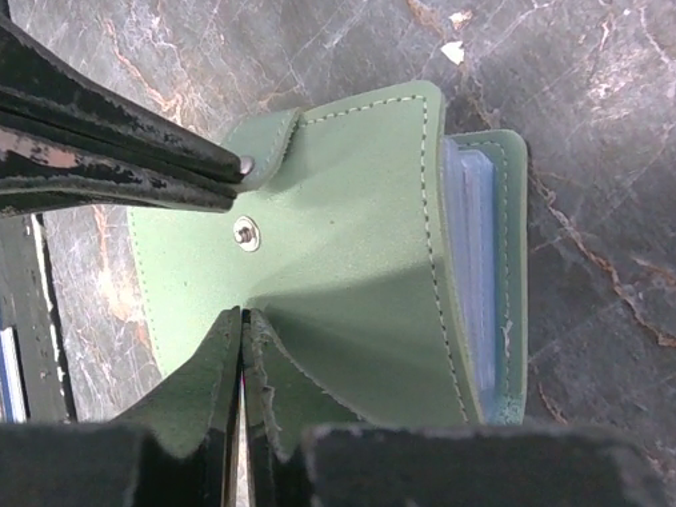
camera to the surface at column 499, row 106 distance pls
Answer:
Its depth is about 13.7 cm.
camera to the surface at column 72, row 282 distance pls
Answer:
Its depth is about 24.7 cm.
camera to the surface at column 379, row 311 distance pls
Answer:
Its depth is about 11.9 cm.
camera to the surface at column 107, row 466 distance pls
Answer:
Its depth is about 3.1 cm.
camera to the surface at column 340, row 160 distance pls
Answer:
Its depth is about 12.1 cm.
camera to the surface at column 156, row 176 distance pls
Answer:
Its depth is about 10.0 cm.
